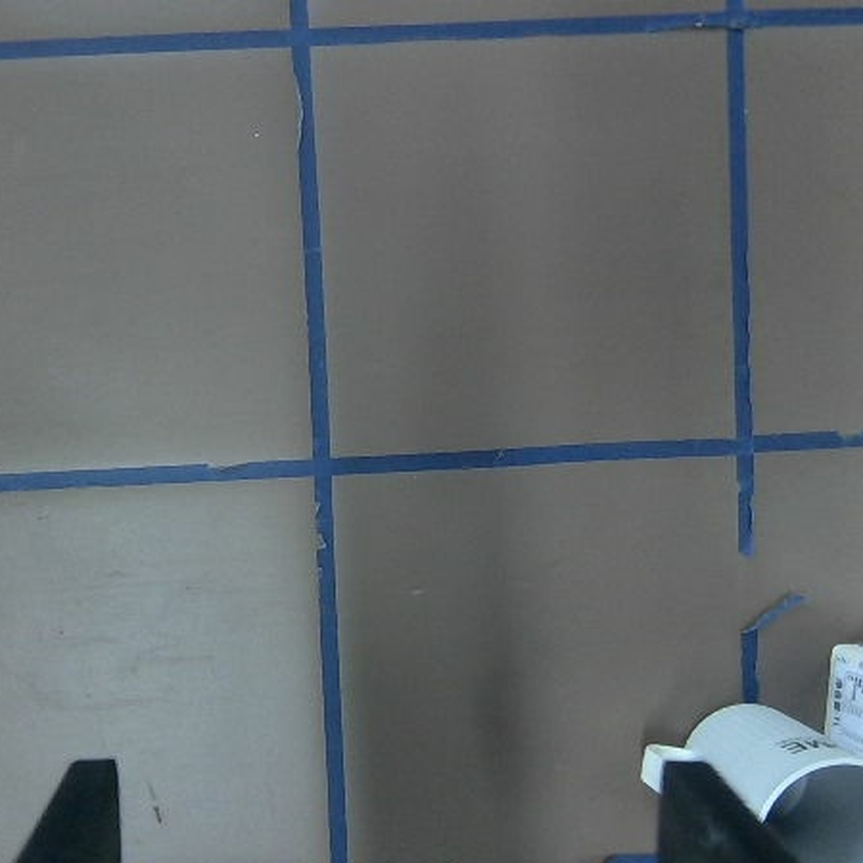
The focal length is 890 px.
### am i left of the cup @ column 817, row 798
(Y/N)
Y

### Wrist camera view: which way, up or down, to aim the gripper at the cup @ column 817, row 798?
Judging by the wrist camera, the tool tip reaches alignment with the cup @ column 817, row 798 by moving down.

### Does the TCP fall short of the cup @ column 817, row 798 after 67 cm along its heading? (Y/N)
N

